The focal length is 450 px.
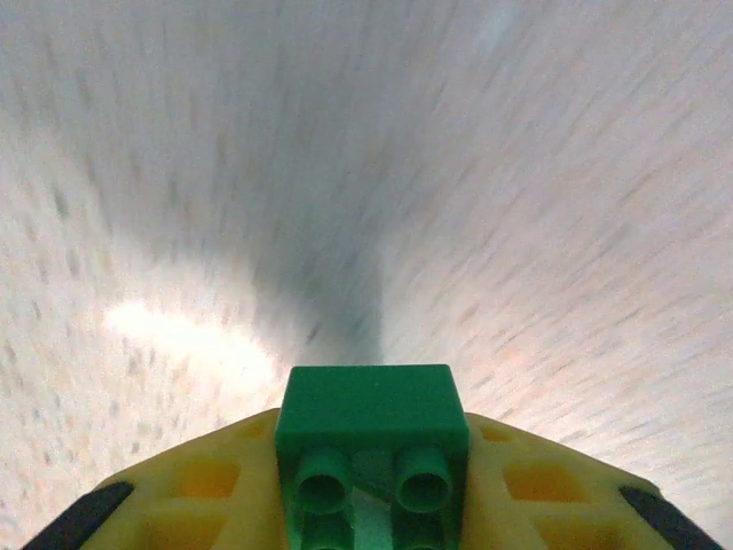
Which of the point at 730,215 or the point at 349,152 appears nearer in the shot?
the point at 349,152

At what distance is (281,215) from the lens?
0.390 feet

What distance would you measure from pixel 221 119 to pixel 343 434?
3.15 inches

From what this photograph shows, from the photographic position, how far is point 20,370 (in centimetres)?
12.1

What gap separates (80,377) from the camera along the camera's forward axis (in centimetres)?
12.4

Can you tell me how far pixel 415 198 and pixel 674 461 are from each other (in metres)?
0.152

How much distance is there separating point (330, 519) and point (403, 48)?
10.5 centimetres

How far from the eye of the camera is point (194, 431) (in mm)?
135

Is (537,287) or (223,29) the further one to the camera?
(537,287)

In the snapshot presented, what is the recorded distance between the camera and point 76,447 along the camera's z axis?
0.131 m

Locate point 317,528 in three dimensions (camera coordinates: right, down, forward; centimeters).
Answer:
(-0.8, 4.4, 7.6)

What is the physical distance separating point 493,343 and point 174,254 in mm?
98

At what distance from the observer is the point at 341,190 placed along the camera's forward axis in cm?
11.9

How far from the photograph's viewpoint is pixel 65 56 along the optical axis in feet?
0.327

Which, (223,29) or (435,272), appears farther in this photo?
(435,272)

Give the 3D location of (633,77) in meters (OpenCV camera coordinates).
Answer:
(0.074, -0.054, 0.122)

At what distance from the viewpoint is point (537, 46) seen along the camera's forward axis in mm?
115
